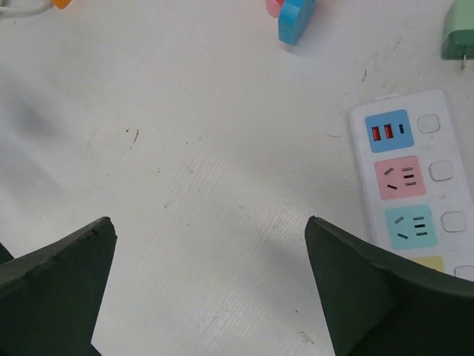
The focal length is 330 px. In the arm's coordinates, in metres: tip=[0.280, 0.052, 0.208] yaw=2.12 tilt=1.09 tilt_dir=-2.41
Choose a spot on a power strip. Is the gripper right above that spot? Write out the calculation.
Power strip: pixel (424, 223)
Spot straight below the gripper: (276, 233)
Error right in the image ≈ 0.125 m
Error up in the image ≈ 0.005 m
Image right, in the arm's axes = (cos(yaw), sin(yaw)) = (cos(2.12), sin(2.12)) = (-0.522, 0.853)
Image up, in the arm's axes = (-sin(yaw), cos(yaw)) = (-0.853, -0.522)
Move = error right × image right + error up × image up = 0.125 × (-0.522, 0.853) + 0.005 × (-0.853, -0.522) = (-0.070, 0.104) m
Target = tip + move = (0.280, 0.052) + (-0.070, 0.104) = (0.210, 0.156) m
Distance to move = √((-0.070)² + 0.104²) = 0.125 m
Lined up (within 0.02 m)? 0.125 ≥ 0.02, so no
